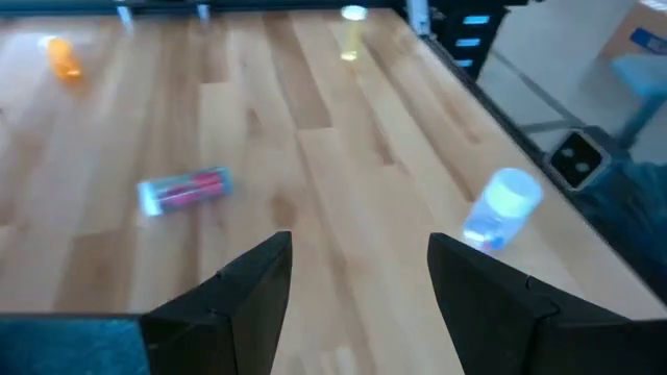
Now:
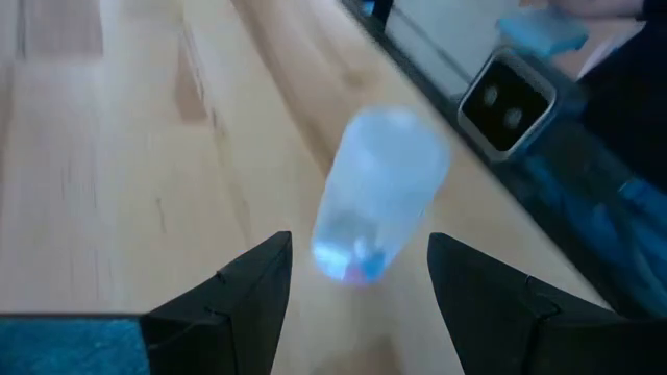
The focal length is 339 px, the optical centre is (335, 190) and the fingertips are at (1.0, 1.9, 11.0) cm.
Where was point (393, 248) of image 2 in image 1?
[507, 236]
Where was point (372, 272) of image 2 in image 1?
[496, 246]
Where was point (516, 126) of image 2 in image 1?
[584, 173]
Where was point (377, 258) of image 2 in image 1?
[499, 240]
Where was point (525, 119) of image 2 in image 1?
[590, 169]
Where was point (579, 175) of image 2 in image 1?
[625, 203]
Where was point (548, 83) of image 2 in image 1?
[603, 150]
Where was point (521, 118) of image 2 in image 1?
[587, 169]
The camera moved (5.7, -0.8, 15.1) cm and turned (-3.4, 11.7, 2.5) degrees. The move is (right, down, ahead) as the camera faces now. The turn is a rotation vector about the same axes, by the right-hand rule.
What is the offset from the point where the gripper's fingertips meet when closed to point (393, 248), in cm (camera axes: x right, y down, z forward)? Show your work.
Match in image 1: (507, 236)
Lens distortion: small
Without the rotation = (507, 236) rotated by (3.4, -11.7, -2.5) degrees = (428, 207)
Disparity in y = 207 - 248 = -41 px
Pixels from centre = 207 - 190 = 17 px
Depth = (focal length · move down - pixels from centre · move ahead) / disparity = (339 · (-0.8) - 17 · 15.1) / (-41) = (-271.2 - 256.7) / (-41) = -527.9 / (-41) = 12.9 cm
Right of the camera = (x - centre x) · depth / focal length = (393 - 335) · 12.9 / 339 = 2.2 cm
Down from the camera = (y - centre y) · depth / focal length = (248 - 190) · 12.9 / 339 = 2.2 cm
From the fingertips = (right, down, depth) - fingertips = (2.2, 2.2, 12.9) - (1.0, 1.9, 11.0) = (1.2, 0.3, 1.9) cm
Between the fingers? no
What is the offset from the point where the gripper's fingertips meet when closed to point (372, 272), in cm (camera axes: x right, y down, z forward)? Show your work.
Match in image 1: (496, 246)
Lens distortion: small
Without the rotation = (496, 246) rotated by (3.4, -11.7, -2.5) degrees = (418, 217)
Disparity in y = 217 - 272 = -55 px
Pixels from centre = 217 - 190 = 27 px
Depth = (focal length · move down - pixels from centre · move ahead) / disparity = (339 · (-0.8) - 27 · 15.1) / (-55) = (-271.2 - 407.7) / (-55) = -678.9 / (-55) = 12.3 cm
Right of the camera = (x - centre x) · depth / focal length = (372 - 335) · 12.3 / 339 = 1.3 cm
Down from the camera = (y - centre y) · depth / focal length = (272 - 190) · 12.3 / 339 = 3.0 cm
From the fingertips = (right, down, depth) - fingertips = (1.3, 3.0, 12.3) - (1.0, 1.9, 11.0) = (0.3, 1.1, 1.3) cm
Between the fingers? maybe
